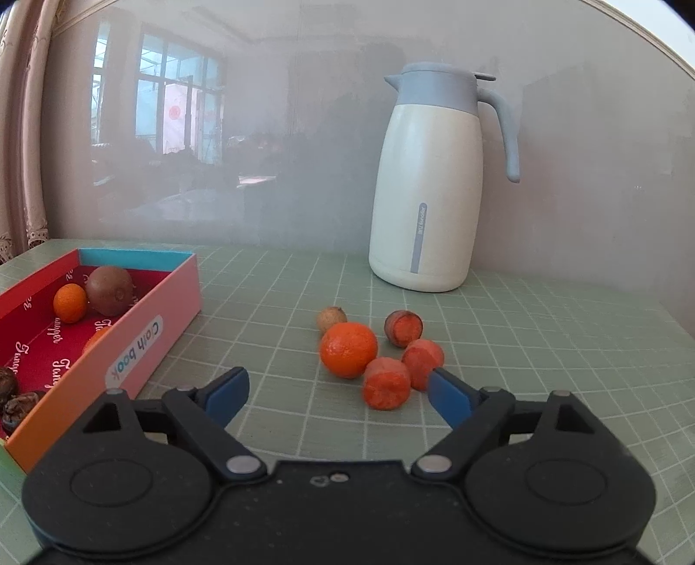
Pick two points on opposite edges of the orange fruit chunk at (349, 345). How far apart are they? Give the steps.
True span ≈ 3.9 cm
Opposite edges: (329, 370), (366, 326)
Apparent span = √((366 - 329)² + (370 - 326)²) = 57 px
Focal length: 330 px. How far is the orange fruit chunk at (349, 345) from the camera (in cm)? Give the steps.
Distance = focal length × true span / apparent span = 330 × 3.9 / 57 = 22.6 cm
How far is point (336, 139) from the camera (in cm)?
43.1
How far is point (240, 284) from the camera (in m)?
0.361
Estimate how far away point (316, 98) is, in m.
0.407
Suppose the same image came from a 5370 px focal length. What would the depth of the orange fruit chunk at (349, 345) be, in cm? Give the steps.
Distance = focal length × true span / apparent span = 5370 × 3.9 / 57 = 367.4 cm
